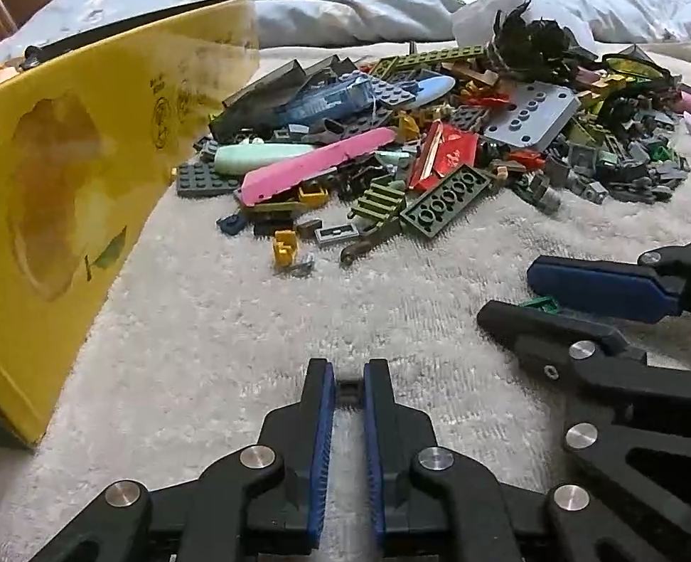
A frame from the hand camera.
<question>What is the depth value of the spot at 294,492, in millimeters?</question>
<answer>75 mm.</answer>
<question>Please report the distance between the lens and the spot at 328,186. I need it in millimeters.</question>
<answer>192 mm.</answer>
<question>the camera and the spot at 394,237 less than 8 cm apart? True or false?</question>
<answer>False.</answer>
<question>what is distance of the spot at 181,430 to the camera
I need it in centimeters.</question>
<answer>10.9 cm.</answer>
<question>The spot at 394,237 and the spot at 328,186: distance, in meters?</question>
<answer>0.044 m.</answer>
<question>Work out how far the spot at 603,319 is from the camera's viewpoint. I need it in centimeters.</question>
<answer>12.8 cm.</answer>
